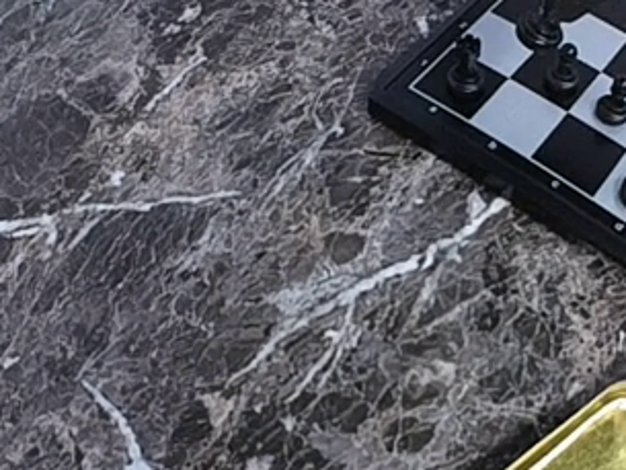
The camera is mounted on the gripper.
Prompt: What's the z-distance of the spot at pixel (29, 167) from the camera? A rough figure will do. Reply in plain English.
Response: The depth is 343 millimeters.

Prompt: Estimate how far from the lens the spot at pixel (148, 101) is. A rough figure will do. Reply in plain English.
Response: 351 millimeters from the camera.

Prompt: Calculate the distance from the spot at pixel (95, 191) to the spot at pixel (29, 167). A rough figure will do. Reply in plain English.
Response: About 46 millimeters.

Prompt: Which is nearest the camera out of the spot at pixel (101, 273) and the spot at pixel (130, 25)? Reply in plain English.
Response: The closer one is the spot at pixel (101, 273).

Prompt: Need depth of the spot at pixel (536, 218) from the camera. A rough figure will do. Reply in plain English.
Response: It's 291 millimeters away.

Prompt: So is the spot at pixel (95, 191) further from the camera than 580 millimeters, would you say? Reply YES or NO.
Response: NO

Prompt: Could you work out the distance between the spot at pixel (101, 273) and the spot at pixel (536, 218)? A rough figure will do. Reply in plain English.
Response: They're about 193 millimeters apart.

